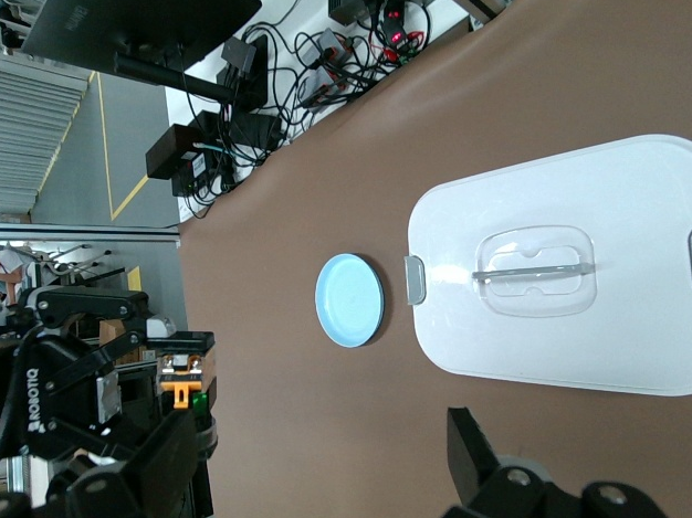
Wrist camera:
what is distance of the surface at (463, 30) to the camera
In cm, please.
67.5 centimeters
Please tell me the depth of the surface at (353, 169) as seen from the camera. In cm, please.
84.7 centimeters
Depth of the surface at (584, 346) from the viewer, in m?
0.415 meters
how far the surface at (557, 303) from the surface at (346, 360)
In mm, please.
505 millimeters
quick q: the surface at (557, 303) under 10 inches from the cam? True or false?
False
